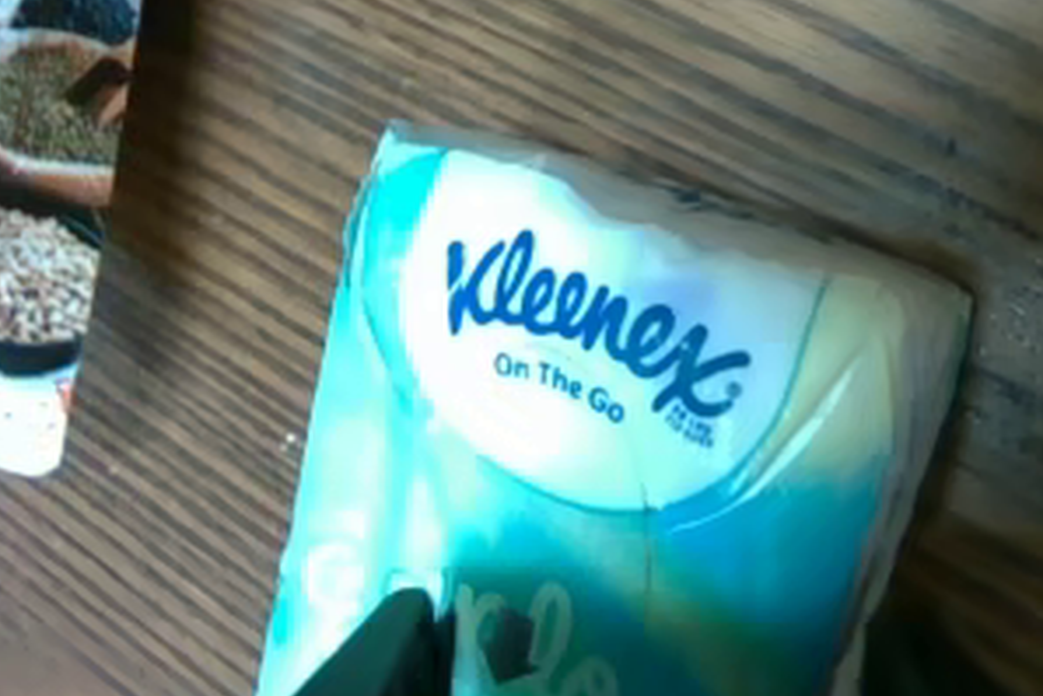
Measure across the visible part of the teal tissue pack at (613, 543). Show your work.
True span ≈ 5.1 cm
Edges: (305, 451), (862, 618)
Span in pixels = √((862 − 305)² + (618 − 451)²) = 581 px
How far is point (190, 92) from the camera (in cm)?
14.1
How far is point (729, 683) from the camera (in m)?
0.09
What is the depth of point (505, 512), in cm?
9.1
